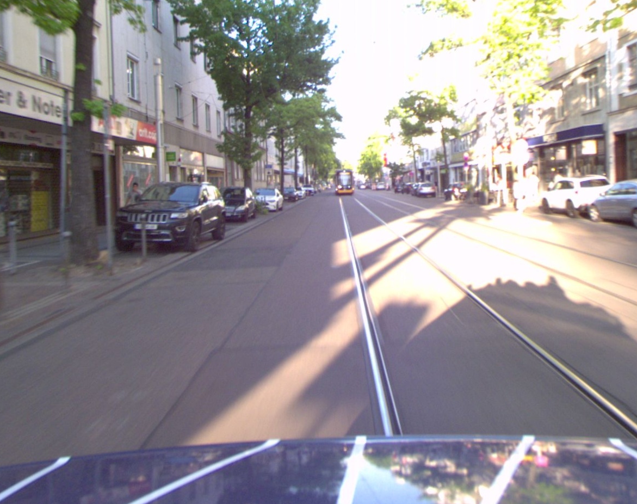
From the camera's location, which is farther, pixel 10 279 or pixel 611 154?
pixel 611 154

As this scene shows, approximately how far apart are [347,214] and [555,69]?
16586 millimetres

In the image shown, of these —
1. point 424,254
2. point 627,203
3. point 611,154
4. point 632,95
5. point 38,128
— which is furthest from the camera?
point 611,154

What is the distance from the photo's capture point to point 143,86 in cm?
2343

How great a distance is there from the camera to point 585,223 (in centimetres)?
1709

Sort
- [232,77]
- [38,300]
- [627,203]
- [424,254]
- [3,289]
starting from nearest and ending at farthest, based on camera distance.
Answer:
[38,300] → [3,289] → [424,254] → [627,203] → [232,77]

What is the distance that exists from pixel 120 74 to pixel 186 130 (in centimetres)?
885

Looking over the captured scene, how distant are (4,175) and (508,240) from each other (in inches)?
555

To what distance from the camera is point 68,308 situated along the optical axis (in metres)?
7.75

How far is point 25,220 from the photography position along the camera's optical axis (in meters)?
15.8

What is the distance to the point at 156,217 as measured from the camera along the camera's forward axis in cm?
1209

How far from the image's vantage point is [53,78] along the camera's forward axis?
16423 mm

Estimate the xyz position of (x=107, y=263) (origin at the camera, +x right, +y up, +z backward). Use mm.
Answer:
(-4172, -160, -10535)

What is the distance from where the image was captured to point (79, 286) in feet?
30.4

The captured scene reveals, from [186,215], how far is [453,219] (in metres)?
11.7

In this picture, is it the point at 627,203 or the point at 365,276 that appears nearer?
the point at 365,276

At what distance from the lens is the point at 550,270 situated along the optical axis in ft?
28.0

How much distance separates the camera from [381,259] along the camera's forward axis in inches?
423

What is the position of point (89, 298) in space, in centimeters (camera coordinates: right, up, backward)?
(-356, -67, -838)

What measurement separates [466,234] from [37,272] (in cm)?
1079

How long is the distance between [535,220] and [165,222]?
45.2 ft

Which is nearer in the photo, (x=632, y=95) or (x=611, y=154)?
(x=632, y=95)

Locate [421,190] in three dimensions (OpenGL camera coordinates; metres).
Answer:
(10.45, 6.22, -48.17)
